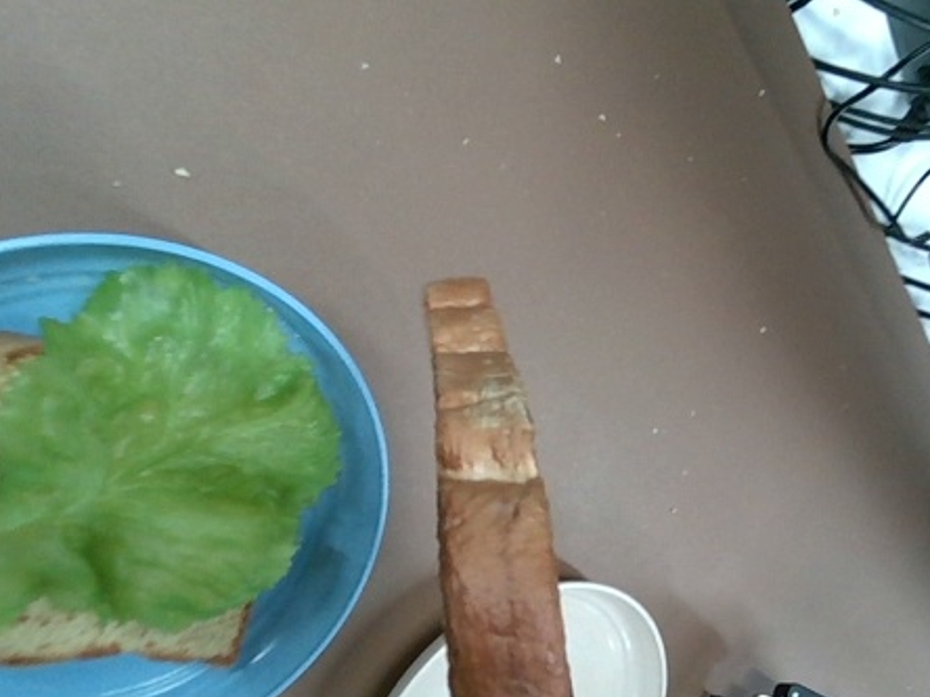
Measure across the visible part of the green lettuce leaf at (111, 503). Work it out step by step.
Actual size ≈ 10.7 cm
Edges: (88, 300), (125, 620)
Apparent size = sqrt((125 - 88)^2 + (620 - 300)^2) = 322 px
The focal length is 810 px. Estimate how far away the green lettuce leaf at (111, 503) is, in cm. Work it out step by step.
Depth = focal length * actual size / apparent size = 810 * 10.7 / 322 = 26.9 cm
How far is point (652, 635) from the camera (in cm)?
47.1
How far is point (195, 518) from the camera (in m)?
0.27
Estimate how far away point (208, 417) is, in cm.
27.3
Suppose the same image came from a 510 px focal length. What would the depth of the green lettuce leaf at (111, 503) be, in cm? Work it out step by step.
Depth = focal length * actual size / apparent size = 510 * 10.7 / 322 = 16.9 cm
